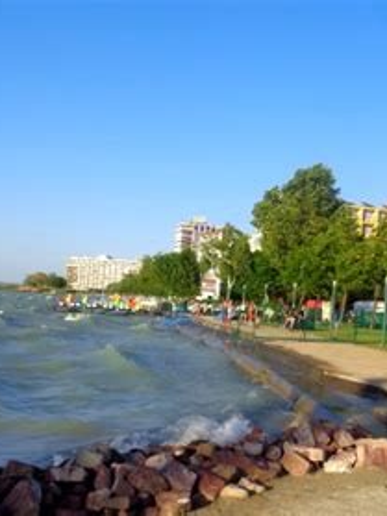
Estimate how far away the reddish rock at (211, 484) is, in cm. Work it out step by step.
Opposite edges: (215, 474), (202, 499)
True span ≈ 29.9 cm
Span in pixels = √((215 - 202)² + (499 - 474)²) = 28 px
Focal length ≈ 840 px
Depth = focal length × true span / span in pixels = 840 × 29.9 / 28 = 897.0 cm
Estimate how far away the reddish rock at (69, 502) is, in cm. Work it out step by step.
Opposite edges: (57, 500), (85, 502)
True span ≈ 28.1 cm
Span in pixels = √((85 - 57)² + (502 - 500)²) = 28 px
Depth = focal length × true span / span in pixels = 840 × 28.1 / 28 = 843.0 cm
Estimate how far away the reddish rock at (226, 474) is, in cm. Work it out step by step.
Opposite edges: (213, 466), (236, 480)
True span ≈ 29.8 cm
Span in pixels = √((236 - 213)² + (480 - 466)²) = 27 px
Depth = focal length × true span / span in pixels = 840 × 29.8 / 27 = 927.1 cm
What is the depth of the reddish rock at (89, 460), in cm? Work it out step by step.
Opposite edges: (74, 459), (104, 459)
True span ≈ 34.5 cm
Span in pixels = 104 - 74 = 30 px
Depth = focal length × true span / span in pixels = 840 × 34.5 / 30 = 966.0 cm
